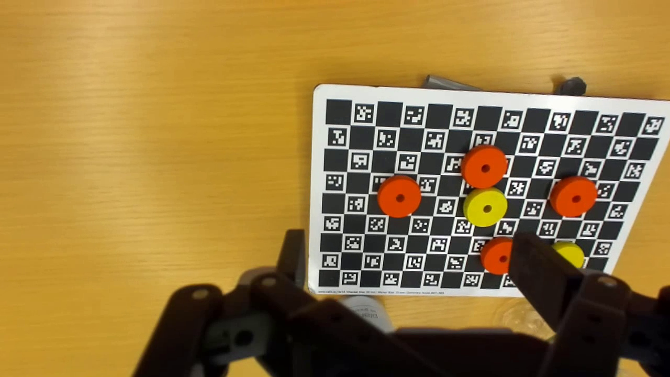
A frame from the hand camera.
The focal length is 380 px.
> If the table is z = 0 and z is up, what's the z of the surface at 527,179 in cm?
1.6 cm.
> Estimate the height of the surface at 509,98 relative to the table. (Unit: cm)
2.1 cm.
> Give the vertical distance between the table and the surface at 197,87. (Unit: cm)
0.0 cm.
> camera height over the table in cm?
32.2 cm.
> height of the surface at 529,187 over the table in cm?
1.5 cm.
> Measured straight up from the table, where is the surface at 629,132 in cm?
1.9 cm.
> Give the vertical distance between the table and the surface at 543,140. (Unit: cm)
1.9 cm.
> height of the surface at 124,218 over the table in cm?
0.0 cm.
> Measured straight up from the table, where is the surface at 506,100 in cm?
2.1 cm.
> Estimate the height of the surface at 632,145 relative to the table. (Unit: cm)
1.9 cm.
